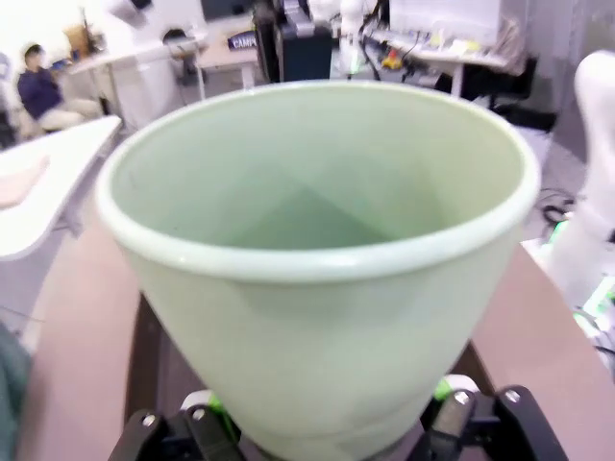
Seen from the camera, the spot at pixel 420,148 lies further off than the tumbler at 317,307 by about 5 cm.
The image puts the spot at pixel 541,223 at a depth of 182 cm.
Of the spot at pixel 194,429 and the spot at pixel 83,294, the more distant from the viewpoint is the spot at pixel 83,294.
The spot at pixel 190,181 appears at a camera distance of 10 cm.
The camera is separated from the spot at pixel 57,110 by 240 cm.
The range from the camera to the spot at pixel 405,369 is 6 cm.
